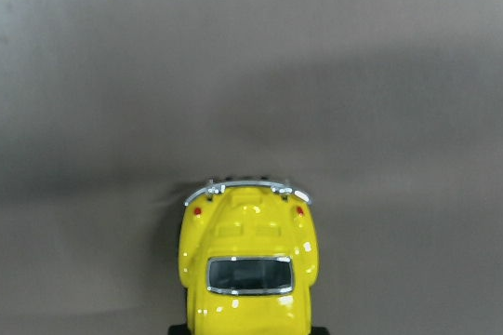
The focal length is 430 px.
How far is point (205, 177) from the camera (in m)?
0.157
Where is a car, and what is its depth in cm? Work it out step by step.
Position in the image: (246, 247)
Opposite edges: (187, 298), (310, 298)
Apparent size = 310 - 187 = 123 px
Real size: about 3.9 cm
Distance = focal length * real size / apparent size = 430 * 3.9 / 123 = 13.6 cm
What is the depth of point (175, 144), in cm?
15.2
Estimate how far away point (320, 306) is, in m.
0.175
